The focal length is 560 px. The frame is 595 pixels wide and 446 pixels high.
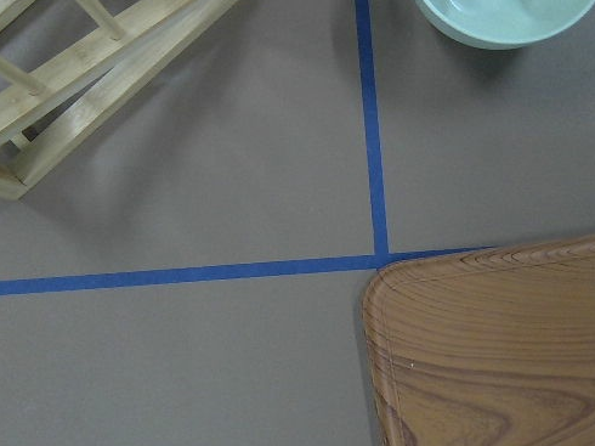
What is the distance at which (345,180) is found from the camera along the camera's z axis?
40.2cm

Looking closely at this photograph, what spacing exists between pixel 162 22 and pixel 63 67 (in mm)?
66

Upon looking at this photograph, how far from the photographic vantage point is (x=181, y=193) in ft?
1.320

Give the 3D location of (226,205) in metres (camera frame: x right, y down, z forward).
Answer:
(-0.050, -0.012, 0.401)

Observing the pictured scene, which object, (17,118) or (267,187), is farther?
(267,187)

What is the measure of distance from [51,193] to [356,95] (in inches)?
8.97

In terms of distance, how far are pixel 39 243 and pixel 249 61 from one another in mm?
197

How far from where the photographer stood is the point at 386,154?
40.3 cm

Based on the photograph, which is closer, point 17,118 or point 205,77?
point 17,118

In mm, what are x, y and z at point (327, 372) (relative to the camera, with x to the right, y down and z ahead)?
(21, 103, 393)

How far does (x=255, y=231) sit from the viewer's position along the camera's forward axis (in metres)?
0.400

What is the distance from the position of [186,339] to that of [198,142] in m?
0.139

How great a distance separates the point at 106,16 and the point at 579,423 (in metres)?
0.393

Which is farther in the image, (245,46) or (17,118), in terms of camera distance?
(245,46)

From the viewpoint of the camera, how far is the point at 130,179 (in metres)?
0.403

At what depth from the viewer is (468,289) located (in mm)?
385

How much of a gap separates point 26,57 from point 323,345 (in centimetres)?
29.8

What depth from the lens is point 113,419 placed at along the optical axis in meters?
0.393

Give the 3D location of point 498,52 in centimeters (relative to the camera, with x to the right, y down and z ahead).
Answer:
(14.7, -12.4, 40.7)

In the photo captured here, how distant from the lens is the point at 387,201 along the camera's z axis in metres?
0.401

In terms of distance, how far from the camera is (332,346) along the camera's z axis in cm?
39.4
